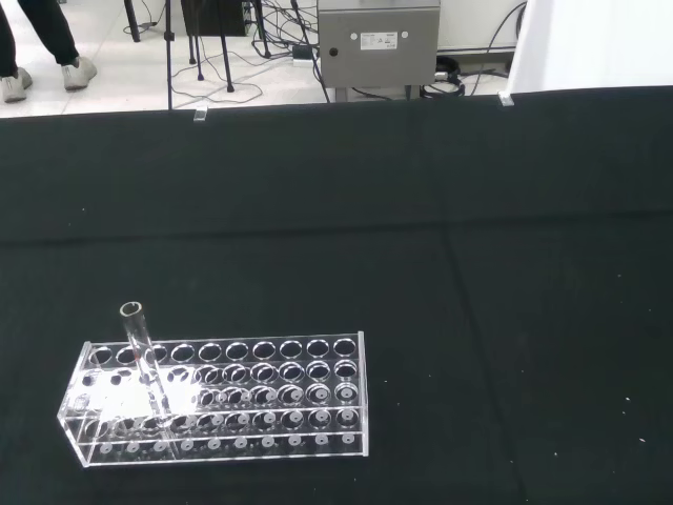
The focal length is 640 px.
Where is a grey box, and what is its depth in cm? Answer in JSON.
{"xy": [378, 42], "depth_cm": 224.6}
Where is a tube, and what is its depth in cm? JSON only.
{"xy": [139, 348], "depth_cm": 52.1}
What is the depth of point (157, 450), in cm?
57.1
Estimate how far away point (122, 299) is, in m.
0.722
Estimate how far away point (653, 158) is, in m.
0.913
